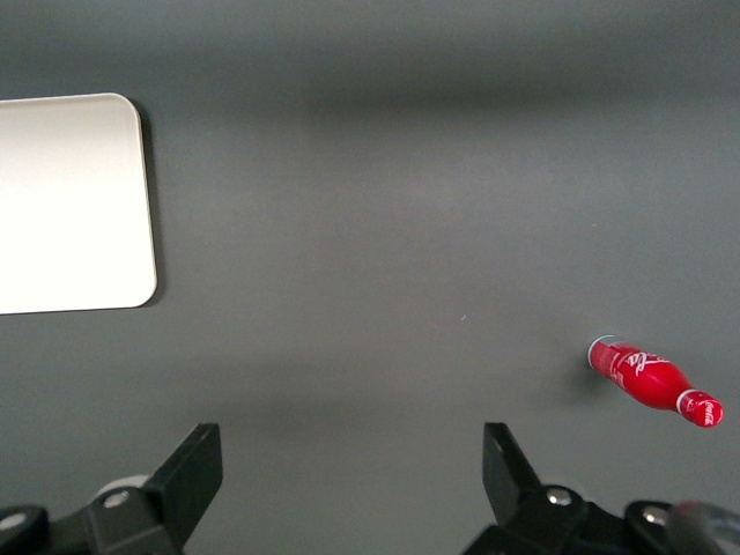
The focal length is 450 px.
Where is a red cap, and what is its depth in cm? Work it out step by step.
Location: (697, 405)
Edges: (692, 421), (708, 394)
Apparent span = √((708 − 692)² + (421 − 394)²) = 31 px
True span ≈ 2.7 cm
Distance = focal length × true span / apparent span = 450 × 2.7 / 31 = 39.2 cm
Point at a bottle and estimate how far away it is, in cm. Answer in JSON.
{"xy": [653, 380], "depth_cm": 42.7}
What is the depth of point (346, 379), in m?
0.570
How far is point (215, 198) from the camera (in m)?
0.554
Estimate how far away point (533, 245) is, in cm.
54.9
